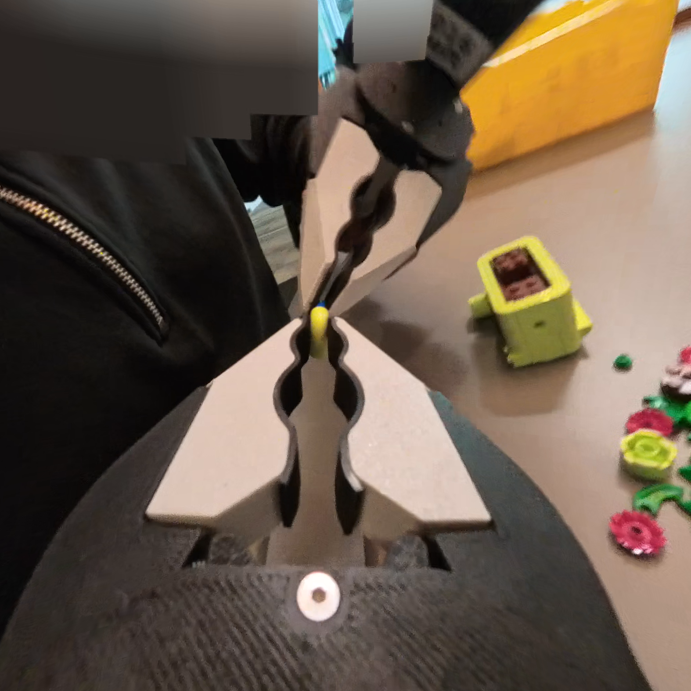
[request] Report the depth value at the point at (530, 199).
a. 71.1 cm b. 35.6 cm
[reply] b. 35.6 cm
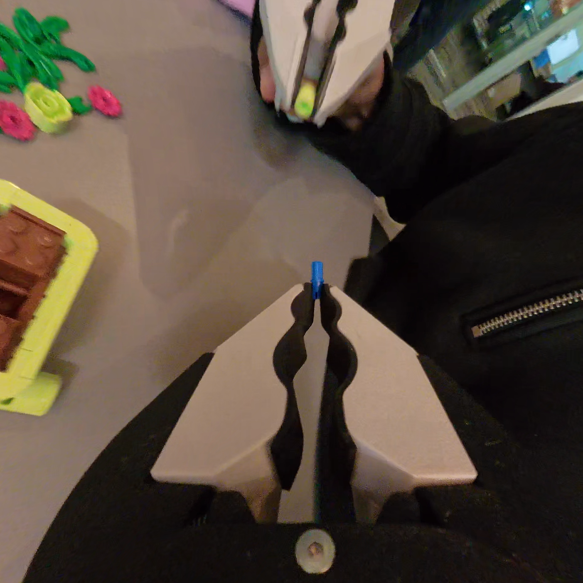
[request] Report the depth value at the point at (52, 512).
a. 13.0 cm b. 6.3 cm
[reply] a. 13.0 cm
